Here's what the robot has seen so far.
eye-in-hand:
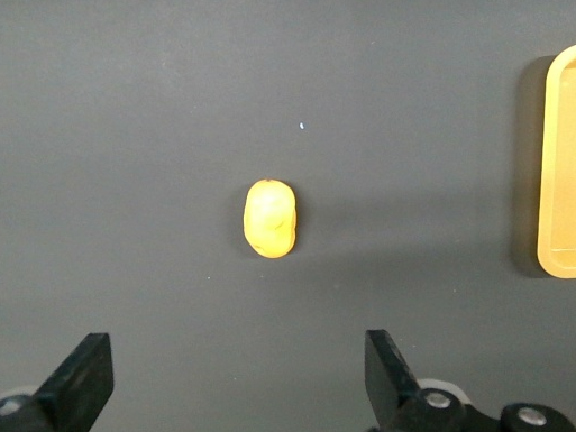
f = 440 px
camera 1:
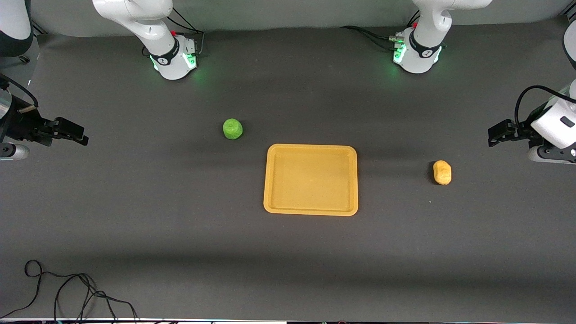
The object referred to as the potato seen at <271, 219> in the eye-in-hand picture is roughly 9.0 cm long.
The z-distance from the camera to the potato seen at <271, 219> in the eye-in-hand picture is 47.5 cm.
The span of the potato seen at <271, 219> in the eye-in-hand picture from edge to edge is 6.1 cm.
